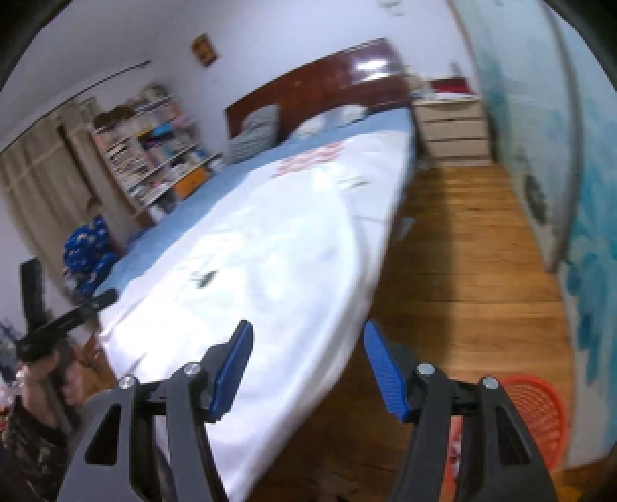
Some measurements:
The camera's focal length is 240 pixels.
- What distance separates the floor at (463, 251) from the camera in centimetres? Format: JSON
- {"value_cm": 89.4}
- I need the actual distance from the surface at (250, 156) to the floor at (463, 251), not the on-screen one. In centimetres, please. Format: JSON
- {"value_cm": 182.2}
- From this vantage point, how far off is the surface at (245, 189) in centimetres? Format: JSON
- {"value_cm": 108.5}
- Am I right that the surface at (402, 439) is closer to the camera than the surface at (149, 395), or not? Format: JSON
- {"value": false}
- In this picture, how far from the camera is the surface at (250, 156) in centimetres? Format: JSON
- {"value_cm": 192.0}
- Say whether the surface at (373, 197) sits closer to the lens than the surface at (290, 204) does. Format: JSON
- {"value": true}
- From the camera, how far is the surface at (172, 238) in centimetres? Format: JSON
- {"value_cm": 105.9}
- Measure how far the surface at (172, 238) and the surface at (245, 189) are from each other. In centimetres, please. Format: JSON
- {"value_cm": 44.9}
